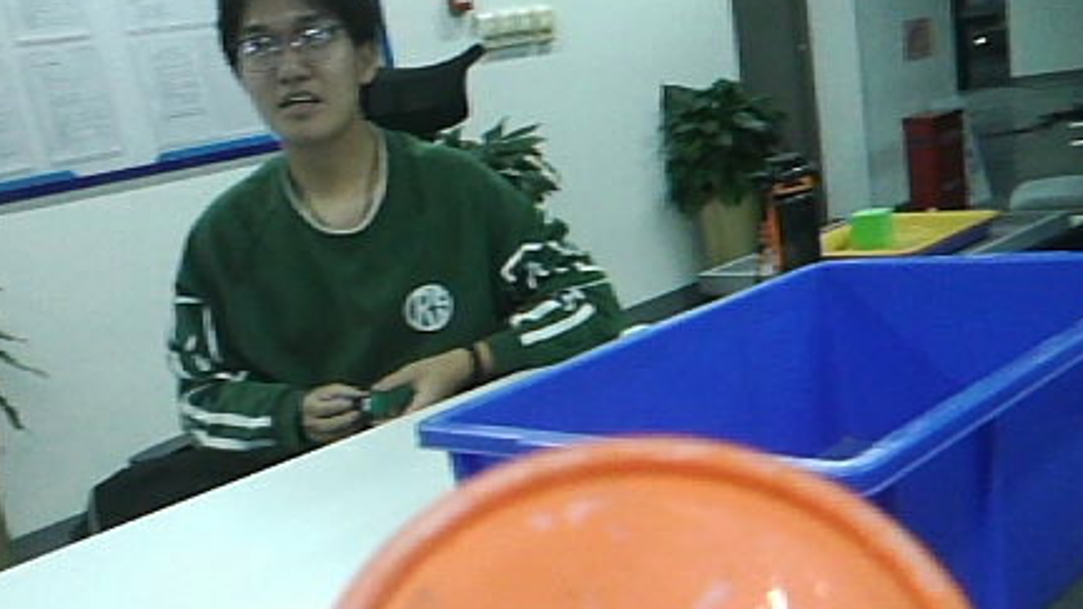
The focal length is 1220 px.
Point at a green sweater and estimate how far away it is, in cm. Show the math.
Location: (289, 304)
Endpoints: (169, 343), (541, 215)
Apparent span = √((541 − 169)² + (343 − 215)²) = 393 px
Actual span ≈ 56.0 cm
Distance = focal length × actual span ÷ apparent span = 1220 × 56.0 ÷ 393 = 173.8 cm
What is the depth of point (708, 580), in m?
0.100
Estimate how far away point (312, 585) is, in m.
1.086
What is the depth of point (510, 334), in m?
1.769
